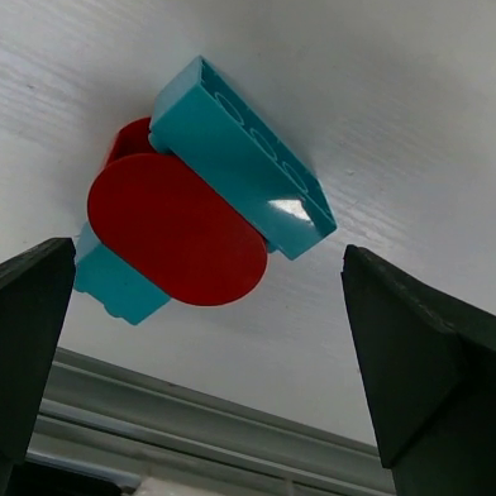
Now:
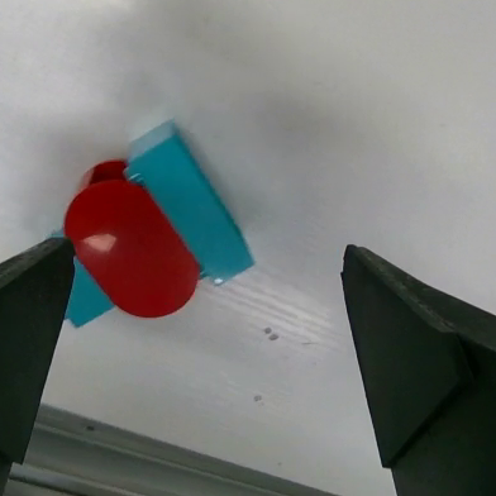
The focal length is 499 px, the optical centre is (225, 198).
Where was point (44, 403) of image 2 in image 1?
[120, 362]
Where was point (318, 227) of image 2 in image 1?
[439, 183]
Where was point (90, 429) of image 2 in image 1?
[167, 388]
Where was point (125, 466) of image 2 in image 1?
[203, 421]
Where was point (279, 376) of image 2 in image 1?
hidden
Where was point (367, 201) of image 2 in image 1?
out of view
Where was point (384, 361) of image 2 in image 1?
on the gripper
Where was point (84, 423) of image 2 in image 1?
[161, 382]
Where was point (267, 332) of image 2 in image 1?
hidden
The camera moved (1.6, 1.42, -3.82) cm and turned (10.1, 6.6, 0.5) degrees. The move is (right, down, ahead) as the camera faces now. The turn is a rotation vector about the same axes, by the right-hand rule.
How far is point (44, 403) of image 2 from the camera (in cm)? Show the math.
In image 1: (120, 362)
Lens distortion: small
Without the rotation = (120, 362) rotated by (-10.1, -6.6, -0.5) degrees = (49, 476)
Parallax in y = 476 − 403 = 73 px
Pixels from centre = 476 − 198 = 278 px
Depth = (focal length × move down − pixels from centre × move ahead) / parallax = (499 × 1.42 − 278 × (-3.82)) / 73 = (708.58 − (-1061.96)) / 73 = 1770.54 / 73 = 24.3 cm
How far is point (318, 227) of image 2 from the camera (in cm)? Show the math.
In image 1: (439, 183)
Lens distortion: small
Without the rotation = (439, 183) rotated by (-10.1, -6.6, -0.5) degrees = (376, 269)
Parallax in x = 376 − 318 = 58 px
Pixels from centre = 376 − 225 = 151 px
Depth = (focal length × move right − pixels from centre × move ahead) / parallax = (499 × 1.6 − 151 × (-3.82)) / 58 = (798.4 − (-576.82)) / 58 = 1375.22 / 58 = 23.7 cm
